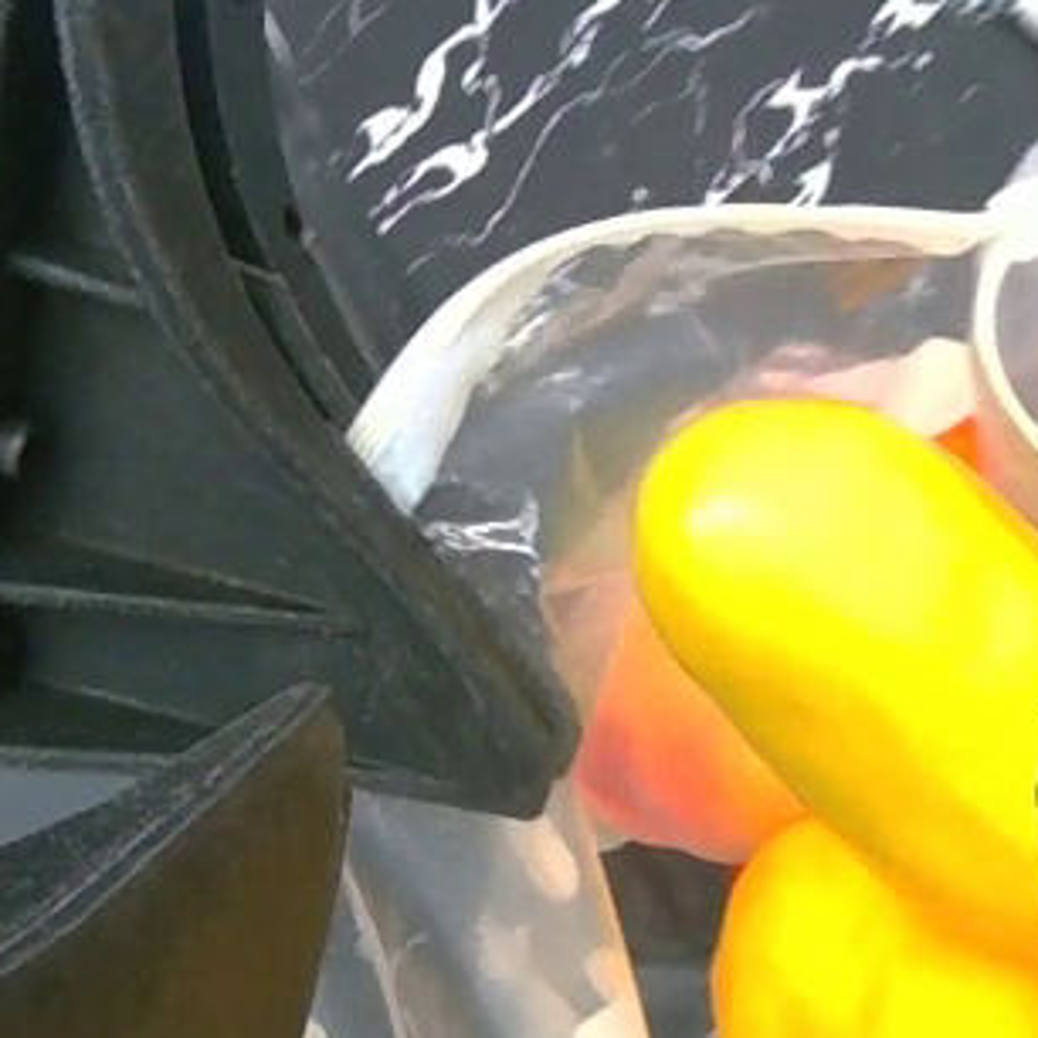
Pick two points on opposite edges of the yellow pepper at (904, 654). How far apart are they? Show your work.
Physical span ~ 5.0 cm
Edge pixels: (788, 787), (1023, 519)
Span in the image = sqrt((1023 - 788)**2 + (787 - 519)**2) = 356 px
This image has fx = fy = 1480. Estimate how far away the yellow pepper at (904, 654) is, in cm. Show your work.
Depth = focal length * physical span / span in the image = 1480 * 5.0 / 356 = 20.8 cm
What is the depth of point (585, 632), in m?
0.201
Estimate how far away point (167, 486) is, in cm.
17.7
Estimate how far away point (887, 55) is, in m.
0.494
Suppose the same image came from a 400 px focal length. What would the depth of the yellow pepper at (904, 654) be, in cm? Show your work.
Depth = focal length * physical span / span in the image = 400 * 5.0 / 356 = 5.6 cm
